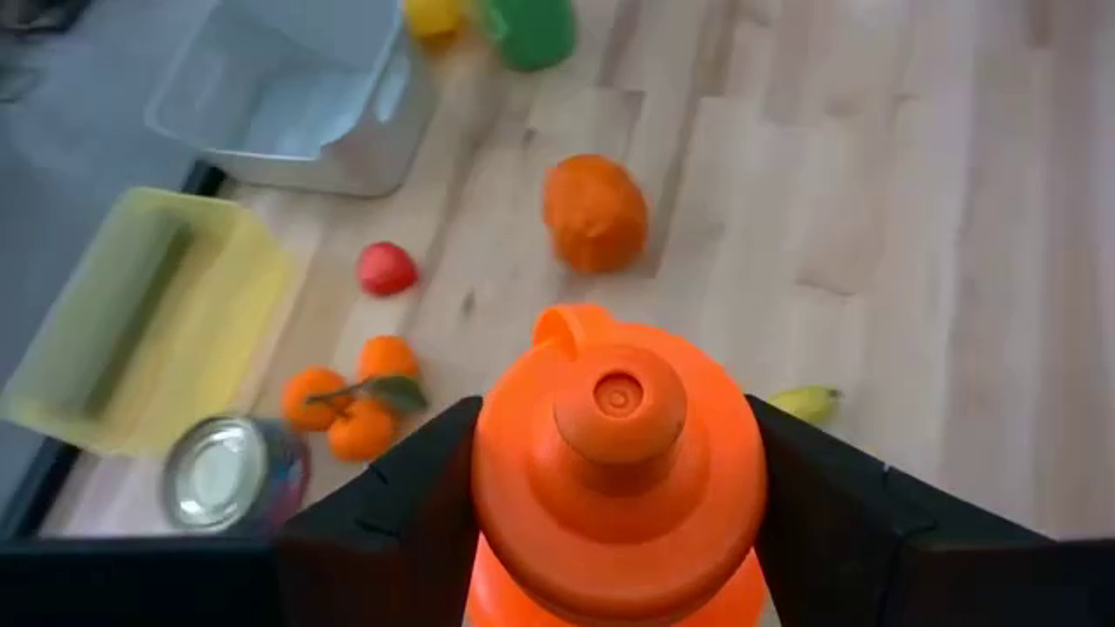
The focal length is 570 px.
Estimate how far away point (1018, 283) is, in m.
0.331
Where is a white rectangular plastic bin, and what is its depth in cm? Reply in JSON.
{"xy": [297, 94], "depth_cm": 51.9}
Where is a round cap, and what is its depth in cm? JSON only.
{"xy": [621, 469], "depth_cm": 7.3}
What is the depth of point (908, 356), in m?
0.330
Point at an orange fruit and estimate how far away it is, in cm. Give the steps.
Location: (310, 417)
Opposite edges: (290, 422), (336, 375)
Size in the image = sqrt((336 - 290)^2 + (422 - 375)^2) = 66 px
Actual size: about 4.2 cm
Depth = focal length * actual size / size in the image = 570 * 4.2 / 66 = 36.3 cm
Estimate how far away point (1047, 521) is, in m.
0.288
